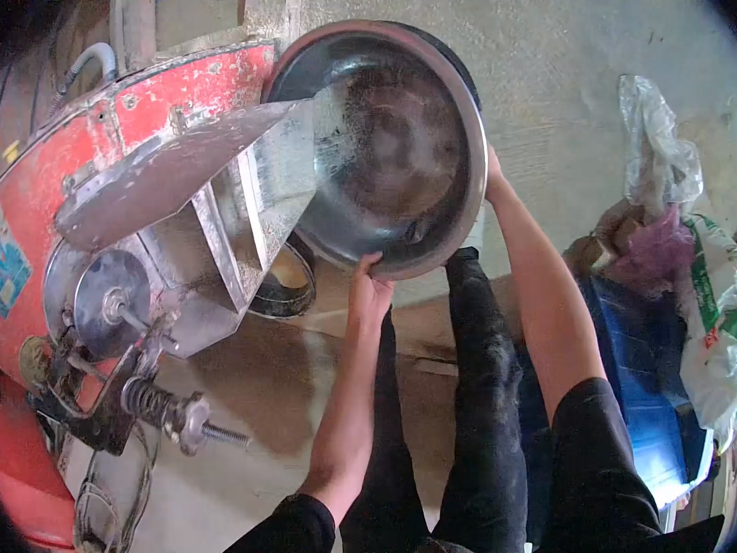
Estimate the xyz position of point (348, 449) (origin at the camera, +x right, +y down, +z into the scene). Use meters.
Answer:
(-0.030, 0.242, 0.344)

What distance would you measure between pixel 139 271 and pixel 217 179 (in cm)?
14.6

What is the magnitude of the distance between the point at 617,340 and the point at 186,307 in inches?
33.36

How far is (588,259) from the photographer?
66.9 centimetres

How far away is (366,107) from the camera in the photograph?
0.445 meters

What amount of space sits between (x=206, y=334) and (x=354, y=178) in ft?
1.313

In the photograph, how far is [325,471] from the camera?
1.042 feet

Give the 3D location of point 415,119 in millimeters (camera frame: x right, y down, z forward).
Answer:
(76, -262, 415)

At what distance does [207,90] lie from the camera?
28.8 centimetres

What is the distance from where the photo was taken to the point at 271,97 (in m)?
0.407

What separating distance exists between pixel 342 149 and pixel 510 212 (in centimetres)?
34.0

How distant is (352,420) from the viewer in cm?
37.2

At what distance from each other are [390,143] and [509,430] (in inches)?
19.68

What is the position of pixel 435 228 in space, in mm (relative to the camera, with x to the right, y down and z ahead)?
(113, -81, 467)

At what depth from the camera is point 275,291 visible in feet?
3.379

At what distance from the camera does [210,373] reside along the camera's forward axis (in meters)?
1.139

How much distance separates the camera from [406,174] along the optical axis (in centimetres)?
49.0
